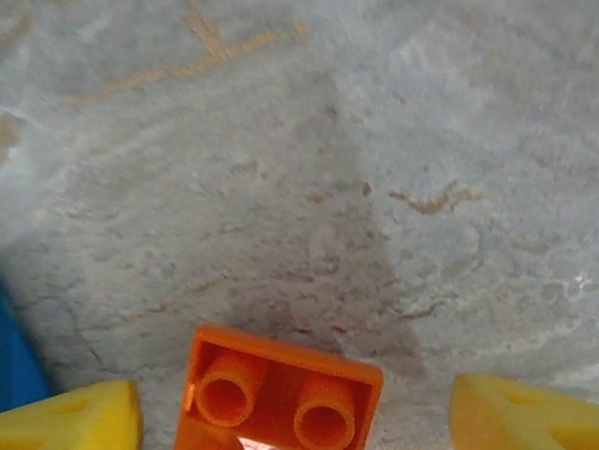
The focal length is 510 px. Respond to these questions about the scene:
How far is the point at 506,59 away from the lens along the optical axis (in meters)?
0.086

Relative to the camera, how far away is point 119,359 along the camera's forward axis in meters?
0.107

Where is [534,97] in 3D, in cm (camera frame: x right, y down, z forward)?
(4.1, -2.2, 8.7)

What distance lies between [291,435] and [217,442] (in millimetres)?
13

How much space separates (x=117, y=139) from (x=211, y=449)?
0.195 ft

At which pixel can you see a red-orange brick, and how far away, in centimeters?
[270, 426], 8.5 centimeters

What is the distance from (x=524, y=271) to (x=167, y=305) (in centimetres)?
6.9

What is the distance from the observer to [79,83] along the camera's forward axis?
0.096 m

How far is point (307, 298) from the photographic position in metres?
0.099

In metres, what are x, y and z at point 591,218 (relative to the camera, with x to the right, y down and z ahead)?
(0.052, -0.001, 0.090)

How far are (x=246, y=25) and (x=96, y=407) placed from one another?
69mm

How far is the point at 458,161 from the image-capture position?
0.298 feet

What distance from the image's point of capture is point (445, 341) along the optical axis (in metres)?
0.098

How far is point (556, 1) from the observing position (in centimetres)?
8.4

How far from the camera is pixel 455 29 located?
0.086 metres
